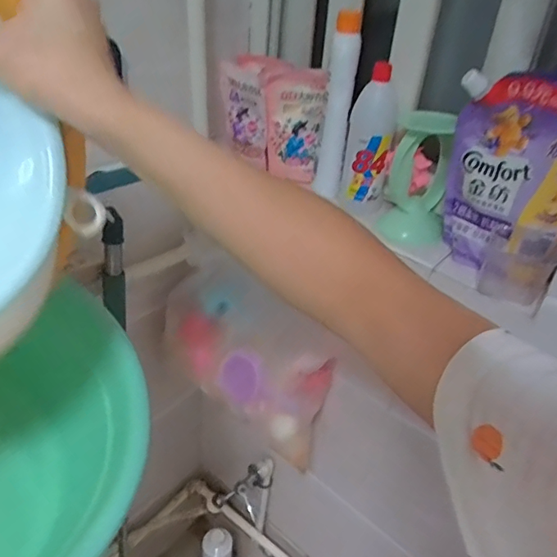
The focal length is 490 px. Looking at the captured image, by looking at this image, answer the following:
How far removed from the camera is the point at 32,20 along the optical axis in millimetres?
300

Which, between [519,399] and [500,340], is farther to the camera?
[500,340]

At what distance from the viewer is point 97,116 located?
0.300 meters

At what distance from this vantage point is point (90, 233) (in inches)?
14.40

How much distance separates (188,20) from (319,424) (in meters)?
0.688

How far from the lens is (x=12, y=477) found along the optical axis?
20.45 inches

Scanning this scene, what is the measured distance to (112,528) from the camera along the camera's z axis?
0.371 m

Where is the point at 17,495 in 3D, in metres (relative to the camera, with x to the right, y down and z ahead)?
(-0.271, 0.225, 0.514)

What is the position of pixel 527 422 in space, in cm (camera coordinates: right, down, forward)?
(12.2, 7.1, 24.3)

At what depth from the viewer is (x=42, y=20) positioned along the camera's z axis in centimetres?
30.0

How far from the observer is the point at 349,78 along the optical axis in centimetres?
66.3

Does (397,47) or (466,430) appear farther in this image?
(397,47)

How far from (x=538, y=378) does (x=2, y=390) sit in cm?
52.3

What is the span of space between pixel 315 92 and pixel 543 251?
391 mm

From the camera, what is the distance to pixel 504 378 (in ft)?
0.850

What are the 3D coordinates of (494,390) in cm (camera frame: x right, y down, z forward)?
(11.2, 5.8, 25.7)

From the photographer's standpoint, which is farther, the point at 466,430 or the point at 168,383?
the point at 168,383

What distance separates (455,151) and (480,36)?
0.141m

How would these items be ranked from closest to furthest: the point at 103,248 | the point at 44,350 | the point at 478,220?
the point at 44,350 < the point at 478,220 < the point at 103,248

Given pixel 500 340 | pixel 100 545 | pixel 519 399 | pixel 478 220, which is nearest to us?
pixel 519 399

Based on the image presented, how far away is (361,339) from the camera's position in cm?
33.2

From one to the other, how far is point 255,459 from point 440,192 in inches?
29.65

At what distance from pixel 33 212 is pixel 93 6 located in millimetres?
140
